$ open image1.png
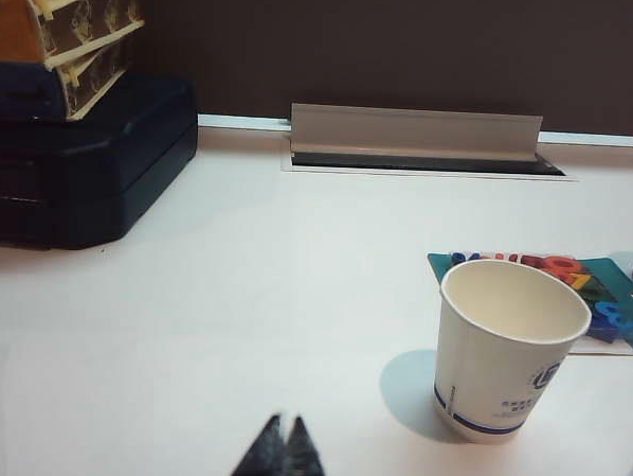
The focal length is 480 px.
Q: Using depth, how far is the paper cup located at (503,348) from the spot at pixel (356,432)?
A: It's about 10.0 cm.
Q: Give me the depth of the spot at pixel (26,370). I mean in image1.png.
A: Approximately 29.9 cm.
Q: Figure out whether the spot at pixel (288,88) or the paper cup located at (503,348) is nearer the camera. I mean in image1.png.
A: The paper cup located at (503,348) is nearer.
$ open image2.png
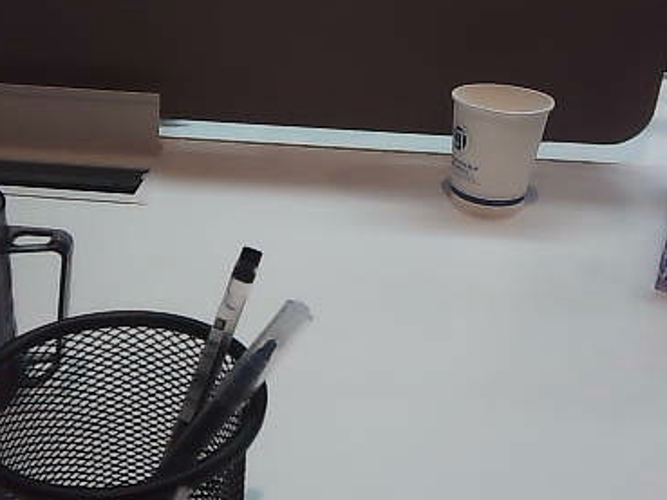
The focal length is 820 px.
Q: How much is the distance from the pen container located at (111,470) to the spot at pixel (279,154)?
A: It comes to 46.2 cm.
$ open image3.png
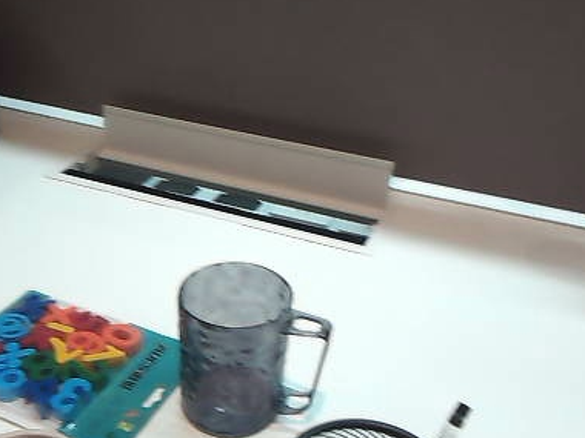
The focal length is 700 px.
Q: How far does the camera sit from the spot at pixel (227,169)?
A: Somewhere near 83.1 cm.
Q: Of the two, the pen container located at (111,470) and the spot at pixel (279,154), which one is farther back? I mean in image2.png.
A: The spot at pixel (279,154) is the more distant one.
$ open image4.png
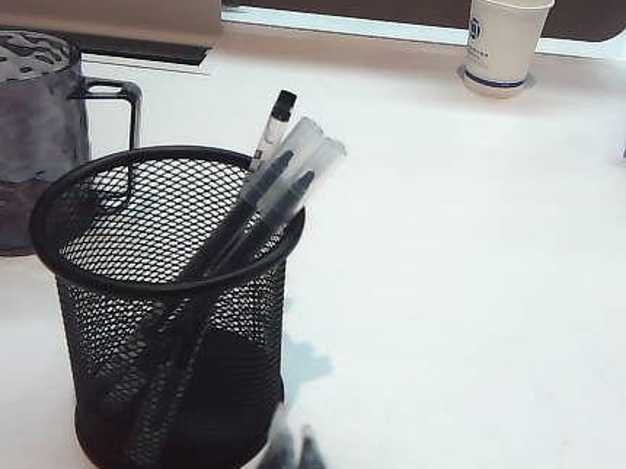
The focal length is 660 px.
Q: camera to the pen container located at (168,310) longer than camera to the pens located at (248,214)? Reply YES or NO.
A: NO.
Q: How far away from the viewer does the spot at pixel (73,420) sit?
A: Somewhere near 28.0 cm.
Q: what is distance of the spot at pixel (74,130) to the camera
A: The depth is 34.7 cm.
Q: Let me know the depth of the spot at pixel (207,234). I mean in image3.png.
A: Its depth is about 71.3 cm.
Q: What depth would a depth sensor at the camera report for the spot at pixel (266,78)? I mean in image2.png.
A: Approximately 70.7 cm.
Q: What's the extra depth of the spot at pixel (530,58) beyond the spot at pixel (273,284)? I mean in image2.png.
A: 18.6 cm.
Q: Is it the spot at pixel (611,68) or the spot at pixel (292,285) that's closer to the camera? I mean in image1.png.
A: The spot at pixel (292,285), I think.
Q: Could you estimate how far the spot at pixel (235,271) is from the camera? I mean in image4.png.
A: Maybe 20.6 cm.
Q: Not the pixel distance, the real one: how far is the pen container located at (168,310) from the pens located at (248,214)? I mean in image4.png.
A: The distance is about 4.8 cm.
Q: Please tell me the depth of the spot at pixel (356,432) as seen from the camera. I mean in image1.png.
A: About 27.3 cm from the camera.
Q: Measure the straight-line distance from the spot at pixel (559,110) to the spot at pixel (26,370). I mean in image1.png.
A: Roughly 75.2 cm in a straight line.
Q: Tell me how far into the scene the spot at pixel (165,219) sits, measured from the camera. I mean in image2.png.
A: It's 58.6 cm away.
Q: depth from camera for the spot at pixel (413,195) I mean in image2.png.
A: Maybe 65.9 cm.
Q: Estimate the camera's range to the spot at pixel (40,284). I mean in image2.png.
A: I'd estimate 49.0 cm.
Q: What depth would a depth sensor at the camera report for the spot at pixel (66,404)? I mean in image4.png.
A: The spot at pixel (66,404) sits about 28.6 cm away.
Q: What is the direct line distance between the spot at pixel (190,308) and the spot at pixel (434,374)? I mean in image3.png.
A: Around 21.1 cm, point to point.
